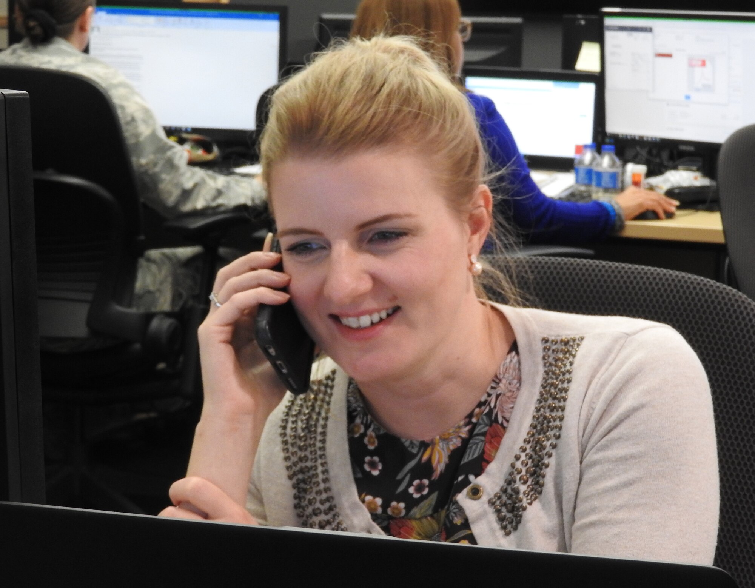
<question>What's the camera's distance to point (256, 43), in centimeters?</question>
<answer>427.3 centimeters</answer>
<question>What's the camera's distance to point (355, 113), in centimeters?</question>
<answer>211.0 centimeters</answer>
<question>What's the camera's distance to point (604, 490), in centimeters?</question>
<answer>206.3 centimeters</answer>
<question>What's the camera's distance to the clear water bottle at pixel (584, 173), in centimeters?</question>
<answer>383.3 centimeters</answer>
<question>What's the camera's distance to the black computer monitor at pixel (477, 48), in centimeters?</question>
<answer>439.3 centimeters</answer>
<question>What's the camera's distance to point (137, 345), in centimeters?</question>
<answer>331.8 centimeters</answer>
